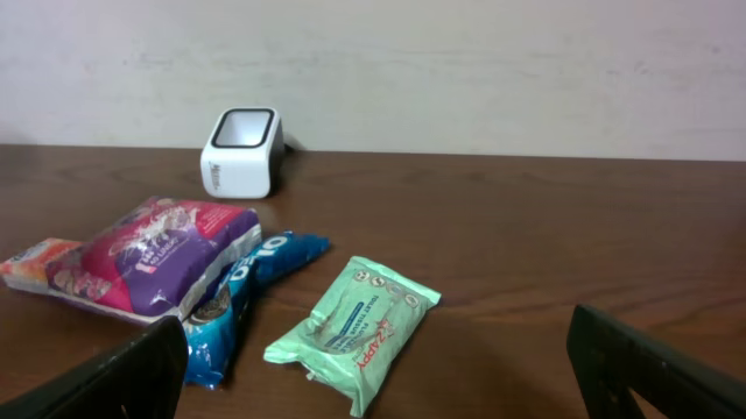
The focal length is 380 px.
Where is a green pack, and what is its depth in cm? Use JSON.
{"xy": [345, 342], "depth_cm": 25.7}
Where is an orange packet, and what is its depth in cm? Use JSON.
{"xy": [21, 269], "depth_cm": 33.2}
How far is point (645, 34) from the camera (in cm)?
49.2
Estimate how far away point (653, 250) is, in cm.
38.7
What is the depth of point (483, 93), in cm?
55.2
